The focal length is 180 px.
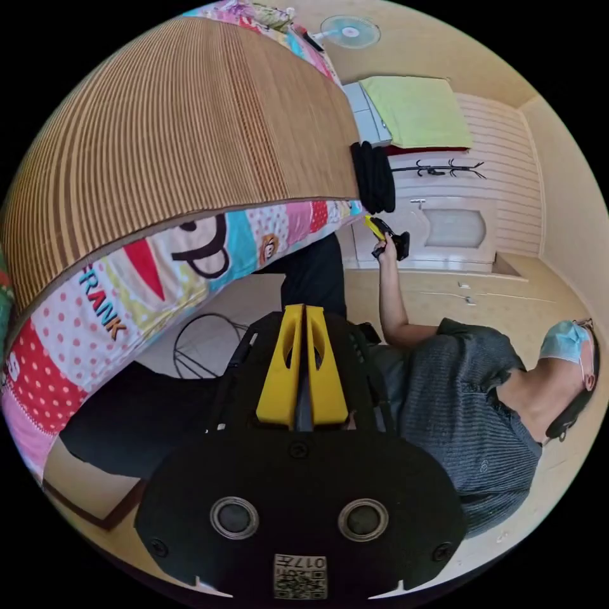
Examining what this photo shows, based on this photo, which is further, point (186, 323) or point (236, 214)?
point (186, 323)

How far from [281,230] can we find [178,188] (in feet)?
0.81

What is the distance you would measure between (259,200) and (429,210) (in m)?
2.60

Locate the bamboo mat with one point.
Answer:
(190, 127)

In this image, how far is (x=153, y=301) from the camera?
181 mm

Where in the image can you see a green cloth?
(419, 111)

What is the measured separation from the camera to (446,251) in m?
2.03

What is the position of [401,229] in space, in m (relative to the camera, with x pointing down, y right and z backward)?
(-1.134, 1.313, -2.137)

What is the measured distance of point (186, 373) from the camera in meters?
0.78

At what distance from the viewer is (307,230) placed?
19.38 inches

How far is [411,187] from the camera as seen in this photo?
1790 millimetres

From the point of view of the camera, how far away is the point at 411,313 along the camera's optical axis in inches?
47.09

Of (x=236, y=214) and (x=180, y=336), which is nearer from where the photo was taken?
(x=236, y=214)

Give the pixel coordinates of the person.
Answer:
(457, 406)

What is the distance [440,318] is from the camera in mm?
1045

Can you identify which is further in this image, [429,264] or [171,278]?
[429,264]

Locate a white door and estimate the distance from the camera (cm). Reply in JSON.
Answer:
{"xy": [453, 228], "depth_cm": 180.2}

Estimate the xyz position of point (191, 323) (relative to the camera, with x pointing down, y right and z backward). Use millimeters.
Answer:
(61, -585, -800)

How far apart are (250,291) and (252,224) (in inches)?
32.87

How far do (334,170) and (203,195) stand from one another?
60.9 cm

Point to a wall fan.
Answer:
(349,30)

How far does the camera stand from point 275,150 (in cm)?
32.2
